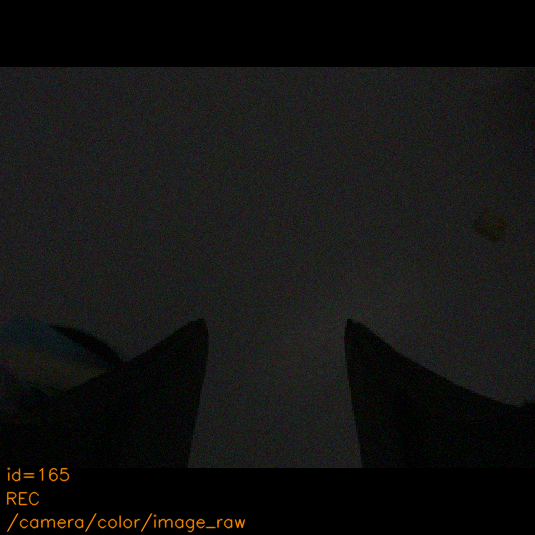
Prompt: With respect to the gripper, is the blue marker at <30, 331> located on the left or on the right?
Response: Left, that's it.

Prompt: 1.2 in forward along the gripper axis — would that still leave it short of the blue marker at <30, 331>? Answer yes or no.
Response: Yes

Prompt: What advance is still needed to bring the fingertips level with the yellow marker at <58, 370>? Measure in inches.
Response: That'd be 1.8 in.

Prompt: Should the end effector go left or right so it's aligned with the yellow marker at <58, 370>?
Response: I'm going with left.

